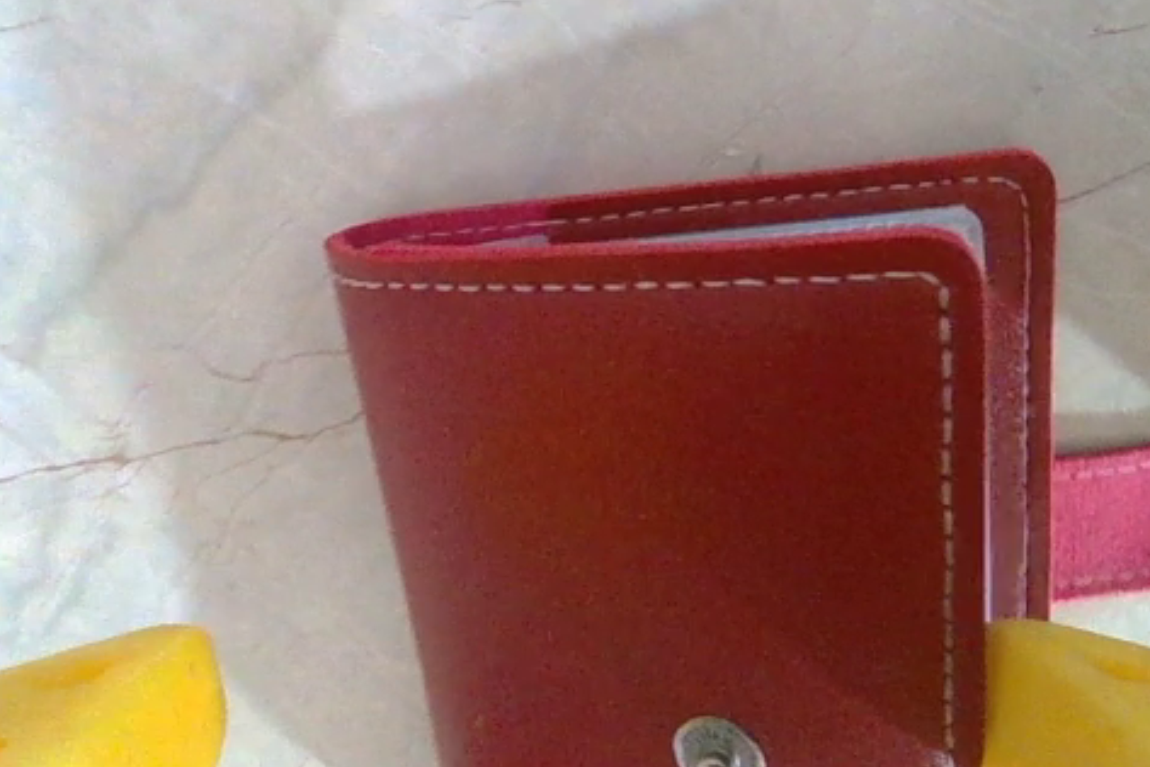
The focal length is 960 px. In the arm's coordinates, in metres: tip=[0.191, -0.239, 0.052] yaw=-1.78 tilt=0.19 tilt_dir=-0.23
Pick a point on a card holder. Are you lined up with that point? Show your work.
Card holder: pixel (670, 506)
Going straight down, the gripper lands at: (593, 656)
Error right in the image: about 0.007 m
Error up in the image: about 0.018 m
Image right, in the arm's axes = (cos(yaw), sin(yaw)) = (cos(-1.78), sin(-1.78)) = (-0.208, -0.978)
Image up, in the arm's axes = (-sin(yaw), cos(yaw)) = (0.978, -0.208)
Move = error right * image right + error up * image up = 0.007 * (-0.208, -0.978) + 0.018 * (0.978, -0.208) = (0.016, -0.011) m
Target = tip + move = (0.191, -0.239) + (0.016, -0.011) = (0.207, -0.250) m
Distance to move = sqrt(0.016^2 + (-0.011)^2) = 0.019 m
Lined up (within 0.02 m)? 0.019 < 0.02, so yes
